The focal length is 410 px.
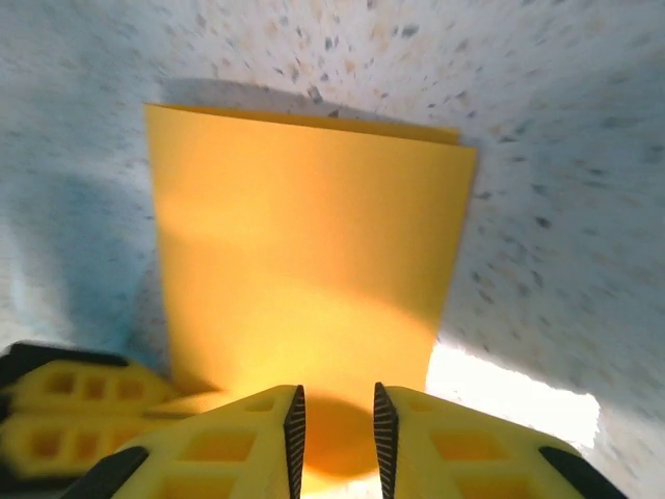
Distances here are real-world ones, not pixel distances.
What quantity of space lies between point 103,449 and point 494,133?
0.149 meters

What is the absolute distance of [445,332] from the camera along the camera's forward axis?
10.7cm

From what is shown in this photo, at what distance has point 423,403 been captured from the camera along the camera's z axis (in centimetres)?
7.8

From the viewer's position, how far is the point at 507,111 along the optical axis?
8.7 centimetres

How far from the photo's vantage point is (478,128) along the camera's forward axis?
9.1cm

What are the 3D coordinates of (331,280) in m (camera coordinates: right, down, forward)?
(-0.001, 0.007, 0.115)

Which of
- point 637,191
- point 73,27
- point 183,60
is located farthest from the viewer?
point 73,27

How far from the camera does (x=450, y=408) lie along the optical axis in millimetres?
75

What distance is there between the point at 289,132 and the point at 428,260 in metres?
0.050

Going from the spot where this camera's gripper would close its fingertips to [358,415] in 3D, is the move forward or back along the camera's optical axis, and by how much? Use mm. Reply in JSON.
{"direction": "forward", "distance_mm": 33}

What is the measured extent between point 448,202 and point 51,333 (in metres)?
0.219

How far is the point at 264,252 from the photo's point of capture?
123mm

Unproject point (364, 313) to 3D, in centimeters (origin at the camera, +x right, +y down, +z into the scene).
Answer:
(0.8, 1.7, 11.4)

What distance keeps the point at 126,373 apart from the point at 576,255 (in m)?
0.157

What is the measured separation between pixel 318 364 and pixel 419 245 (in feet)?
0.168

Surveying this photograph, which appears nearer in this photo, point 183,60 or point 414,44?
point 414,44

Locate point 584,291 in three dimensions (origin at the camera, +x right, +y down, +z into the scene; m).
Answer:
(0.055, 0.008, 0.089)

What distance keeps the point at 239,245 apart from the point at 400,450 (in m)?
0.082

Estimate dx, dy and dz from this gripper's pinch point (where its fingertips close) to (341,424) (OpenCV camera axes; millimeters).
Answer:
(1, 20, 37)

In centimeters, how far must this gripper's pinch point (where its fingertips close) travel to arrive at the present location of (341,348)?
2.9

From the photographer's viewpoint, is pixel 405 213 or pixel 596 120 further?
pixel 405 213

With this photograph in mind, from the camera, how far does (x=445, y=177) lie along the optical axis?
0.315 ft

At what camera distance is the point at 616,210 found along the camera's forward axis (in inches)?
3.24

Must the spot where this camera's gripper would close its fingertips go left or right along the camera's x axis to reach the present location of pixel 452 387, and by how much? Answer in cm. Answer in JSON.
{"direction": "right", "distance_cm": 3.1}

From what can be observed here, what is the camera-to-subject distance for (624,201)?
81 mm

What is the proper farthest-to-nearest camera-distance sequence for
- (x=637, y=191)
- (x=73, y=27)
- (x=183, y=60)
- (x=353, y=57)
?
(x=73, y=27) → (x=183, y=60) → (x=353, y=57) → (x=637, y=191)

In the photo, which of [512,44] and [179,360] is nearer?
[512,44]
